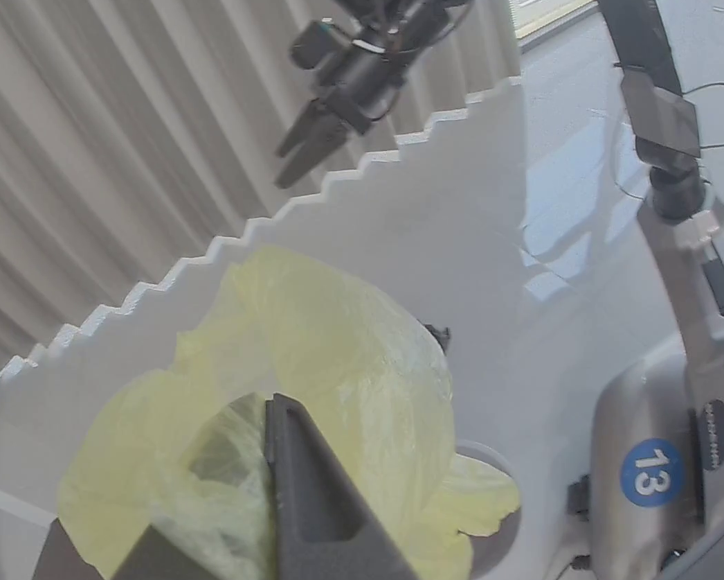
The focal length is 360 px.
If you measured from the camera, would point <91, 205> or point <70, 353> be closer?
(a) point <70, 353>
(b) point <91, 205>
(b)
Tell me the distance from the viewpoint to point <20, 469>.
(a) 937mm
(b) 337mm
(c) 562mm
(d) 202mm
(a)
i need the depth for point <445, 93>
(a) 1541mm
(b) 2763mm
(a)
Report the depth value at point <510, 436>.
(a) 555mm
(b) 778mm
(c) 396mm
(b)
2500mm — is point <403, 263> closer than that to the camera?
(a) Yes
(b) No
(a)
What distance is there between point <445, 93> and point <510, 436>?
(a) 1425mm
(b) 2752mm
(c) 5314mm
(a)
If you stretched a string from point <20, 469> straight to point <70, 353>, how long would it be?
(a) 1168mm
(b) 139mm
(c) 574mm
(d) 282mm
(c)
